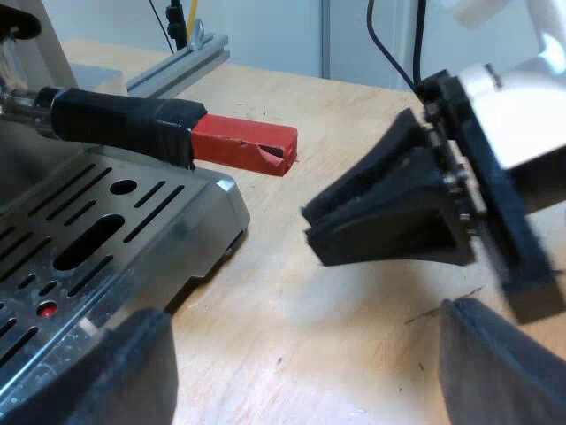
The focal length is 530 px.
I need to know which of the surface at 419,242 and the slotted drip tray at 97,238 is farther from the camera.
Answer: The slotted drip tray at 97,238.
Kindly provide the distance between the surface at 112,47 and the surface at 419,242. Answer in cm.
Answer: About 65.4 cm.
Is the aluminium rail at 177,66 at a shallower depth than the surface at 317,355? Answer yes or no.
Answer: No.
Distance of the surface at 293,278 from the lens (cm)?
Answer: About 38.5 cm.
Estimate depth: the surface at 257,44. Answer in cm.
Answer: About 127.8 cm.
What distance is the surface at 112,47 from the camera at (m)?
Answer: About 0.760 m.
